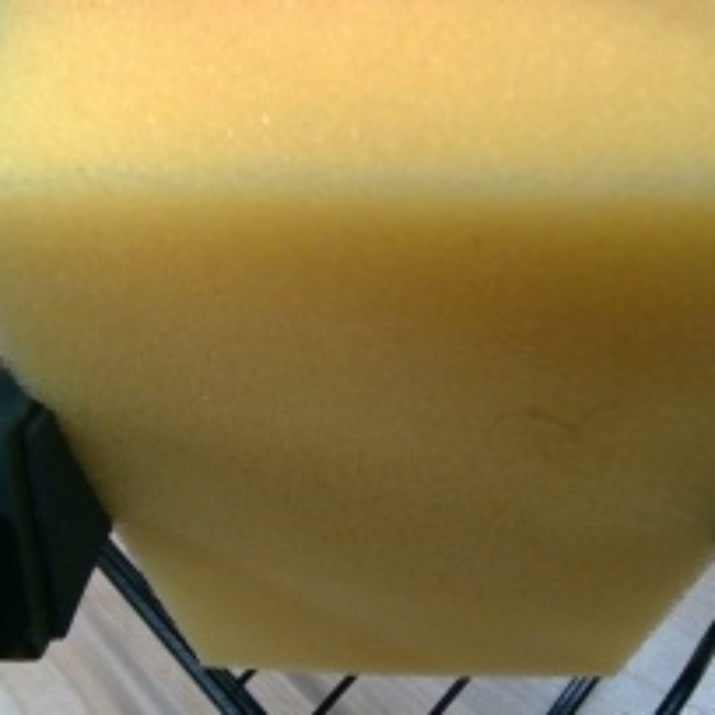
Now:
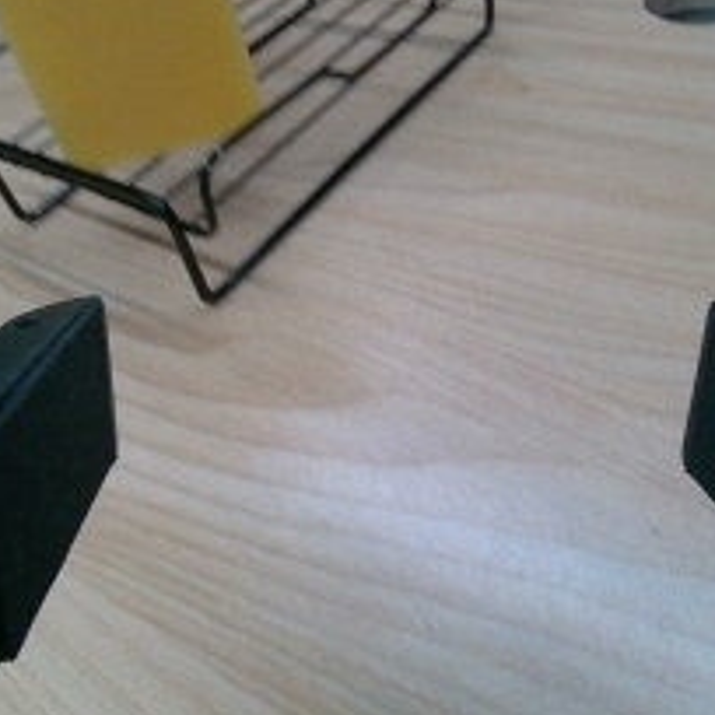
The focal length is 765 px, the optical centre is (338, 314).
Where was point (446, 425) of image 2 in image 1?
out of view
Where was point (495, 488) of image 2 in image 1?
out of view
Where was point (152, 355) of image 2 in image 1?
out of view
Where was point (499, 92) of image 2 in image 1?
out of view
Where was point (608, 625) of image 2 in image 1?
out of view
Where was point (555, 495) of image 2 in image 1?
out of view
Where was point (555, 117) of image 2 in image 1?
out of view
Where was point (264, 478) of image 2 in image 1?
out of view
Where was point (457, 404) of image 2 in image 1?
out of view
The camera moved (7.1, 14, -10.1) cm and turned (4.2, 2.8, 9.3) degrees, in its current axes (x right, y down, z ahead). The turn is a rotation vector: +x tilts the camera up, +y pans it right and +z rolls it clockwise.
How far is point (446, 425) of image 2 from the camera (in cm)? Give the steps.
In image 1: out of view, so can't triangulate
Depth ≈ 20.5 cm
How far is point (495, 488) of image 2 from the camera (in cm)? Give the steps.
In image 1: out of view, so can't triangulate
Depth ≈ 18.9 cm
